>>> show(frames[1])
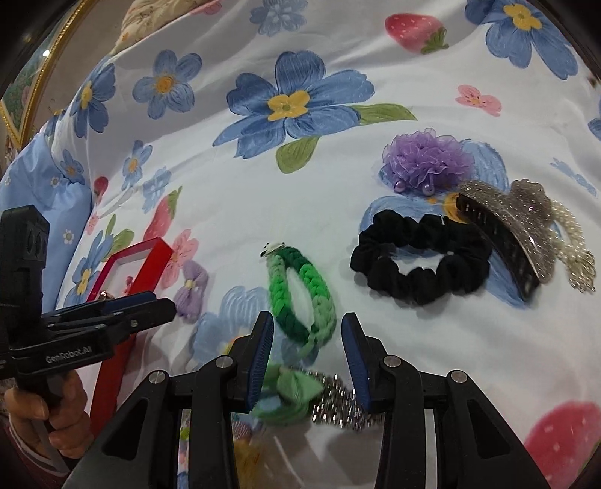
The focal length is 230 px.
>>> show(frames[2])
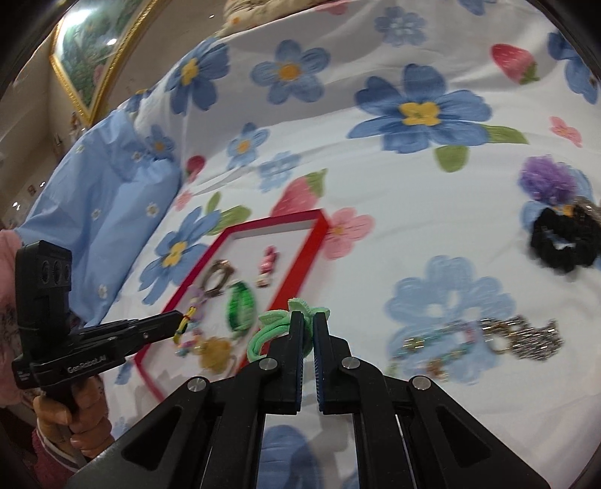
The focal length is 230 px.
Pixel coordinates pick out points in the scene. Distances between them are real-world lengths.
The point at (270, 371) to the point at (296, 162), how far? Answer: Looks like 43.3 cm.
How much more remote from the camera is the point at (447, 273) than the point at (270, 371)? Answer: I'd say 10.2 cm.
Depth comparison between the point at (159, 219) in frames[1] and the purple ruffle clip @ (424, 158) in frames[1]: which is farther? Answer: The point at (159, 219) in frames[1] is further away.
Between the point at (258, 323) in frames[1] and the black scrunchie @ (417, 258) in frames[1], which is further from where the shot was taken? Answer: The black scrunchie @ (417, 258) in frames[1].
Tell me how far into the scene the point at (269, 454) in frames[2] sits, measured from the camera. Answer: 13.0 cm from the camera.
